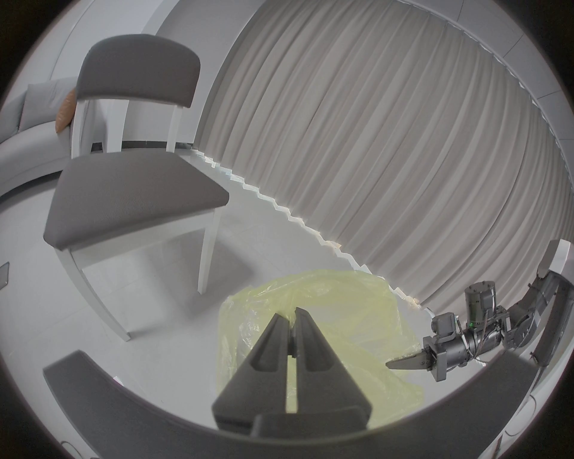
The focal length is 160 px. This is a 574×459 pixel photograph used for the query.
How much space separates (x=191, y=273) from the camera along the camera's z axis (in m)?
0.592

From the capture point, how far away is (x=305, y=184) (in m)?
1.348

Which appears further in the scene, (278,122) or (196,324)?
(278,122)

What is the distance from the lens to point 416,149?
876 mm

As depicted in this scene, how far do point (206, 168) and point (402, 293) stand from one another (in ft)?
8.080

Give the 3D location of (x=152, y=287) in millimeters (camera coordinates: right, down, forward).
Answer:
(-515, 221, 452)

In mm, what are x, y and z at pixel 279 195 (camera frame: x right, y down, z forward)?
(-80, -349, 1528)

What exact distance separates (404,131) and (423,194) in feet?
1.708

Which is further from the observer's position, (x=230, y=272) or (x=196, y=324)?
(x=230, y=272)

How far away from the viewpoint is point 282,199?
4.976ft

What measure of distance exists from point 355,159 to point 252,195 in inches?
40.36

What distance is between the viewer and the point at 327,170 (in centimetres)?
127.3

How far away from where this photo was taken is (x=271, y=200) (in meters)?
1.636

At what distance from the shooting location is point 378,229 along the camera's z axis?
119.1cm

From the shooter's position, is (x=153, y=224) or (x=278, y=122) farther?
(x=278, y=122)

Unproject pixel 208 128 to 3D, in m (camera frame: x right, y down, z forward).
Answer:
(-1.021, -1.320, 1.638)

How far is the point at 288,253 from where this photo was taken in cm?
103.0

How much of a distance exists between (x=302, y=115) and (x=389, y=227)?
4.052ft

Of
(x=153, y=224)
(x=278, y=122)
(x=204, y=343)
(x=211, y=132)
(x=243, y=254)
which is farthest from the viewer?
(x=211, y=132)

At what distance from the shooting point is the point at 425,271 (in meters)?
1.063

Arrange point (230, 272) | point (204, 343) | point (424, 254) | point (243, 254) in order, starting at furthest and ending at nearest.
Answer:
point (424, 254) > point (243, 254) > point (230, 272) > point (204, 343)

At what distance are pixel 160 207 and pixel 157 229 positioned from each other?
0.064 metres

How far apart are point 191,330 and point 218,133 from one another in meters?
1.989
